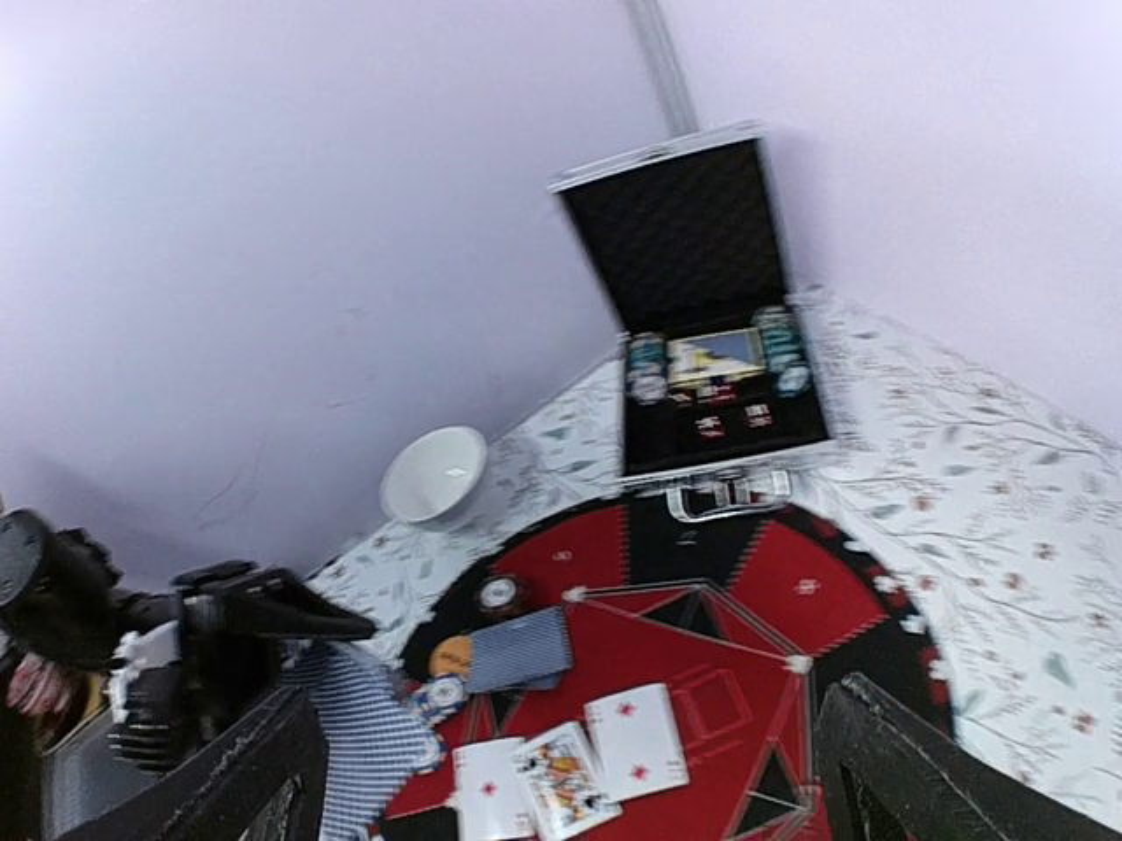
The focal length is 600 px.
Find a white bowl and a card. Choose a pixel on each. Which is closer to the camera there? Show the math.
White bowl: at (433, 473), depth ≈ 63.0 cm
Card: at (633, 727), depth ≈ 40.7 cm
Comparison: 40.7 < 63.0
Closer: card
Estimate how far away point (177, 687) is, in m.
0.189
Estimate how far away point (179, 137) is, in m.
0.425
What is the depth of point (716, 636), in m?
0.435
